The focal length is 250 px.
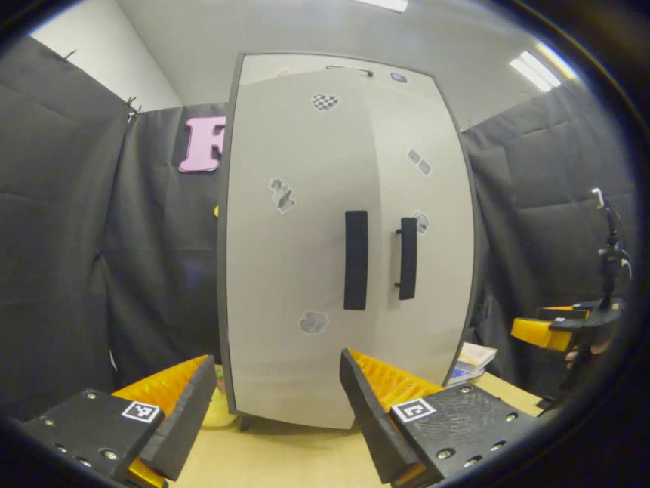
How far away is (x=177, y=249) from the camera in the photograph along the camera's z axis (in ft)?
2.944

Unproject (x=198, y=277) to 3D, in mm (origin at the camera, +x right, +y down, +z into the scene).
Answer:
(-534, 168, 915)

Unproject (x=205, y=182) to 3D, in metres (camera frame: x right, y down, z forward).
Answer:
(-0.527, -0.318, 0.954)

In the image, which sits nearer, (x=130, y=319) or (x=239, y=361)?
(x=239, y=361)

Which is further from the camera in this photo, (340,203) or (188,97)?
(188,97)

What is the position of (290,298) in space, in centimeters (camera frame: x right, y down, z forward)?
(-5.9, 10.9, 41.6)

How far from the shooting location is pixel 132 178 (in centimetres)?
83.1

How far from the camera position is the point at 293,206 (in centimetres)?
41.7

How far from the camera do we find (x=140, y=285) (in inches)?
32.22

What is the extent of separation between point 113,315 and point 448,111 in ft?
4.924

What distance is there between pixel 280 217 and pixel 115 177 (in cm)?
104.6

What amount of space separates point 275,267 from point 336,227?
13.3 centimetres

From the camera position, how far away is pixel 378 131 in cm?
43.0

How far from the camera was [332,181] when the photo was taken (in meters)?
0.417

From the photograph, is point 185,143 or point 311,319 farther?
point 185,143

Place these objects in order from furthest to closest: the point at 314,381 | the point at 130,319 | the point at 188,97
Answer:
the point at 188,97
the point at 130,319
the point at 314,381

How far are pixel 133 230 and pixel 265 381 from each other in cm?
93.2

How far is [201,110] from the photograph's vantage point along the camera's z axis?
38.47 inches

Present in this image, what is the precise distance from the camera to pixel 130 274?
0.803 metres

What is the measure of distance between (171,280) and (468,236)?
107.8 centimetres

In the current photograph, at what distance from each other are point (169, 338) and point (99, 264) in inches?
19.98

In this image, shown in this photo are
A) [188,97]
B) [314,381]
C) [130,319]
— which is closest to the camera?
[314,381]

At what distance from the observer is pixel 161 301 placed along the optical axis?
33.62 inches
